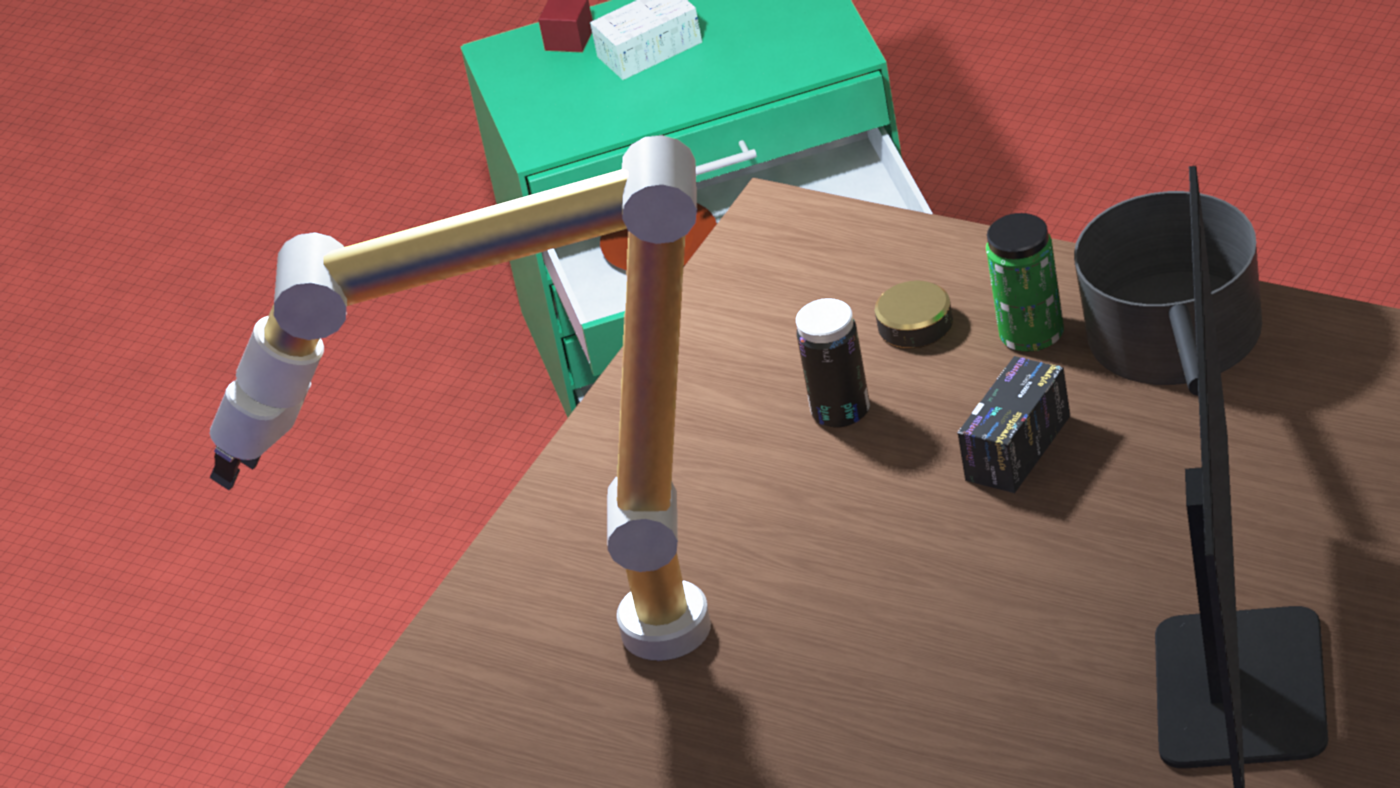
The pot at (1157, 286) appears at a camera distance of 5.61 m.
Taking depth into account, the pot at (1157, 286) and pixel (1213, 709) are 0.69 m apart.
The depth at the jar at (1024, 282) is 5.49 m.
From the viewpoint of this photo, the monitor at (1248, 640) is 5.14 m away.
